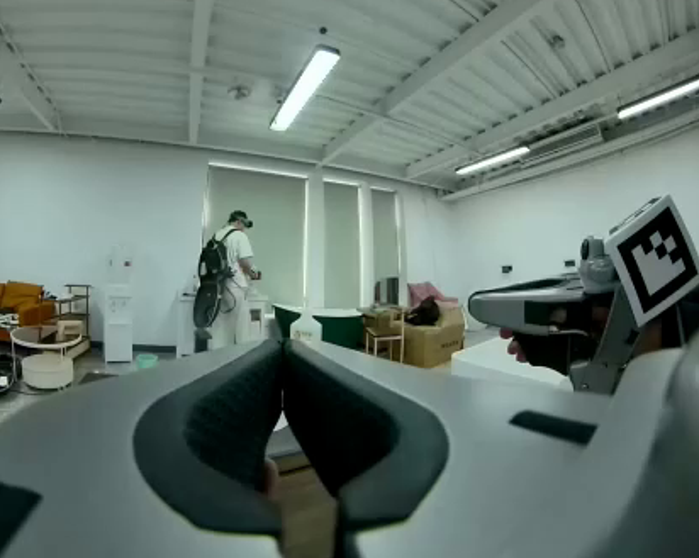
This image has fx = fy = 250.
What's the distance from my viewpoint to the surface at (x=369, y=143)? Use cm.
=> roughly 382 centimetres
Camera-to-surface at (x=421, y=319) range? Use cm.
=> roughly 377 centimetres
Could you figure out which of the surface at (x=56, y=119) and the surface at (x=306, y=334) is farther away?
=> the surface at (x=56, y=119)
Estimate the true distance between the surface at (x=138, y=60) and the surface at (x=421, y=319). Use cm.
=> roughly 462 centimetres
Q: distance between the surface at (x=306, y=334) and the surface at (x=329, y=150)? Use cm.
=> roughly 355 centimetres
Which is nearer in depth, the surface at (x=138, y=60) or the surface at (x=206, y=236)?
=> the surface at (x=138, y=60)
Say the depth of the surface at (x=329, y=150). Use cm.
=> roughly 372 centimetres
